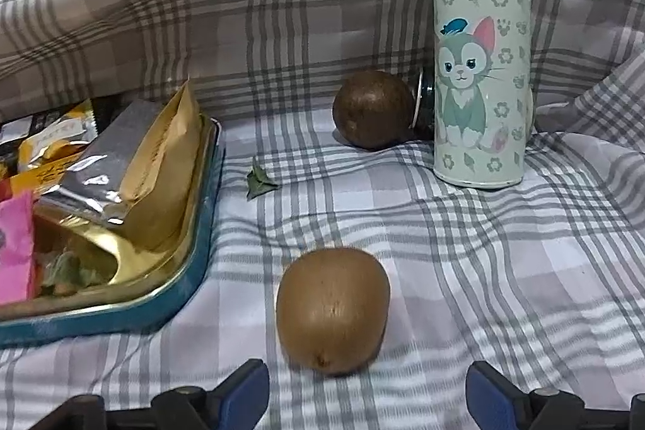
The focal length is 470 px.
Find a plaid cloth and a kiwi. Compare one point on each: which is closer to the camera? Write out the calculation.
Plaid cloth: at (644, 282), depth ≈ 24.6 cm
Kiwi: at (333, 310), depth ≈ 19.4 cm
Depths: 19.4 < 24.6
Closer: kiwi
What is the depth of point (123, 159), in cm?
26.4
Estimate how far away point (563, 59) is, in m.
0.315
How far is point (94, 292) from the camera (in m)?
0.208
